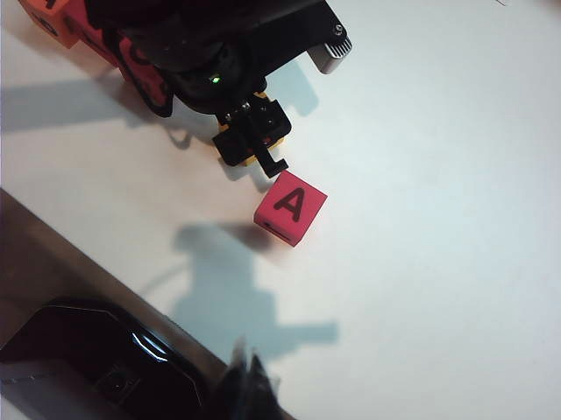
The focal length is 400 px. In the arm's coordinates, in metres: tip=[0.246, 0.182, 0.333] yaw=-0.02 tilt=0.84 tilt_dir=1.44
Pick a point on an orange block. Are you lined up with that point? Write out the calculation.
Orange block: at (47, 13)
Going straight down, the gripper lands at: (240, 332)
Error right in the image: about -0.204 m
Error up in the image: about 0.297 m
Image right, in the arm's axes = (cos(yaw), sin(yaw)) = (cos(-0.02), sin(-0.02)) = (1.000, -0.020)
Image up, in the arm's axes = (-sin(yaw), cos(yaw)) = (0.020, 1.000)
Move = error right * image right + error up * image up = -0.204 * (1.000, -0.020) + 0.297 * (0.020, 1.000) = (-0.198, 0.301) m
Goal = tip + move = (0.246, 0.182) + (-0.198, 0.301) = (0.048, 0.483) m
Length of the move = sqrt((-0.198)^2 + 0.301^2) = 0.360 m
Lined up (within 0.02 m)? 0.360 >= 0.02, so no
